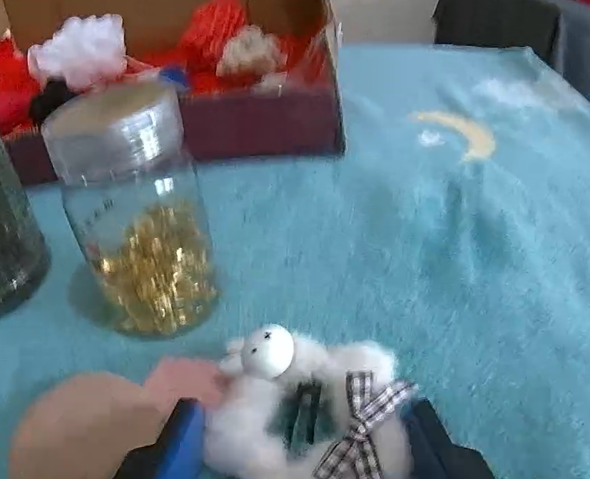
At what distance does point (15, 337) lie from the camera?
0.151 m

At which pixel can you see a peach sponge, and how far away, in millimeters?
(83,450), 104 millimeters

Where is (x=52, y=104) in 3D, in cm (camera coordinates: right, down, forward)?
(-18.9, -11.2, 29.9)

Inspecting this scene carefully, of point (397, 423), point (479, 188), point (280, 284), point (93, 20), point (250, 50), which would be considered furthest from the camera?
point (93, 20)

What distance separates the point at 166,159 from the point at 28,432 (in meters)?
0.095

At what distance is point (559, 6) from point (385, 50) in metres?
0.426

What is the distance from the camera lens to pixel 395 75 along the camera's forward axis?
1.101ft

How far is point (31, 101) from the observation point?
295 millimetres

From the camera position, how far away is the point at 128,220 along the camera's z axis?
0.390ft

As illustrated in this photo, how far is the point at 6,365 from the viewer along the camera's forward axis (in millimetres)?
140

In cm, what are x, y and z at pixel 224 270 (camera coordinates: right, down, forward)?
(-2.8, 1.2, 17.0)

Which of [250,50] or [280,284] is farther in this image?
[250,50]

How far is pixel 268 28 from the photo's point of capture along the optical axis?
0.417 metres

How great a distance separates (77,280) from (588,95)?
2.626 ft

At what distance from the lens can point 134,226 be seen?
12.1 cm

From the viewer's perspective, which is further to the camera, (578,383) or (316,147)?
(316,147)

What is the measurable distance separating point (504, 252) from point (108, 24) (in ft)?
1.234

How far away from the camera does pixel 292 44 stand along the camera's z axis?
0.404m

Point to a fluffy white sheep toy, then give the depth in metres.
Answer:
(304, 457), 0.099 metres
